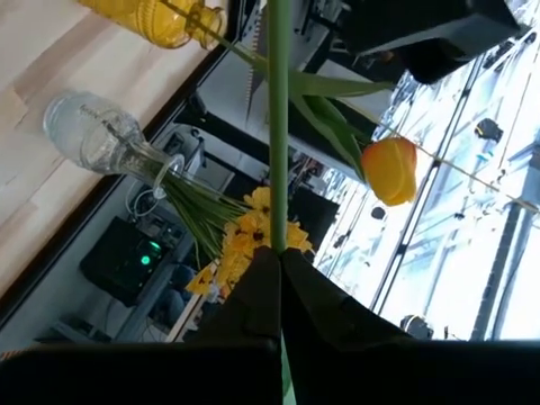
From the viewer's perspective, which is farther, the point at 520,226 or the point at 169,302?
the point at 520,226

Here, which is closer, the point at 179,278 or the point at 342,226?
the point at 179,278

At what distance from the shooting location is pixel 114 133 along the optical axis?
0.336 metres

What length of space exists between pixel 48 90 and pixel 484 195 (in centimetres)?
413.6

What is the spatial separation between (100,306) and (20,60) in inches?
128.44

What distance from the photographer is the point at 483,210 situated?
3.685 m

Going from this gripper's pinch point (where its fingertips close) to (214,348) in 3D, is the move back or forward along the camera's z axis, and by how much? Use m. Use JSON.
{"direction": "back", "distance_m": 0.075}

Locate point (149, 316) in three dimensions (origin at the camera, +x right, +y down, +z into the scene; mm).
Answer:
(-969, 913, 2825)

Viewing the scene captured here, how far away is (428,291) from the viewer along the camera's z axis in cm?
362.1

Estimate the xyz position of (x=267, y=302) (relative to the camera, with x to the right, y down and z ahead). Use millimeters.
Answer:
(-1, 19, 71)

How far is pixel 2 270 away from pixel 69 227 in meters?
0.094

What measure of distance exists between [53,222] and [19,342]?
2473 mm

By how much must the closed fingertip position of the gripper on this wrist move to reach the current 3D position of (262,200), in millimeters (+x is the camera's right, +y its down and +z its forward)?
(-9, -20, 190)

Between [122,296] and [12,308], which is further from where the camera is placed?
[122,296]

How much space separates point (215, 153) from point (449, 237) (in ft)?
8.265

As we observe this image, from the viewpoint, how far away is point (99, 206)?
0.499 m

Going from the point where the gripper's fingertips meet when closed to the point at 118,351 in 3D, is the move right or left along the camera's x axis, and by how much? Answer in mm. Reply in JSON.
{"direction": "left", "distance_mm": 17}

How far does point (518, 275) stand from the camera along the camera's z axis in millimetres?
3186

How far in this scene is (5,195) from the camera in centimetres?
34.0

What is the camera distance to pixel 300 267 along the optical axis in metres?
0.090

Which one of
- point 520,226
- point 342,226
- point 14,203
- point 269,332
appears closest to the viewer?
point 269,332

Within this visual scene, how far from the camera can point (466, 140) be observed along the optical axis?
13.521 feet

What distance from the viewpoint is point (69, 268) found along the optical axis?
2.429m

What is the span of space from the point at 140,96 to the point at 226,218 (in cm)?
27.1

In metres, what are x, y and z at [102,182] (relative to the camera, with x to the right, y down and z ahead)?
(-0.239, -0.028, 0.501)

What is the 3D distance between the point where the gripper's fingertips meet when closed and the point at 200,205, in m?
0.229

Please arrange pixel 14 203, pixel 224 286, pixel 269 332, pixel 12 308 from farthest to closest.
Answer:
pixel 12 308 > pixel 14 203 > pixel 224 286 > pixel 269 332
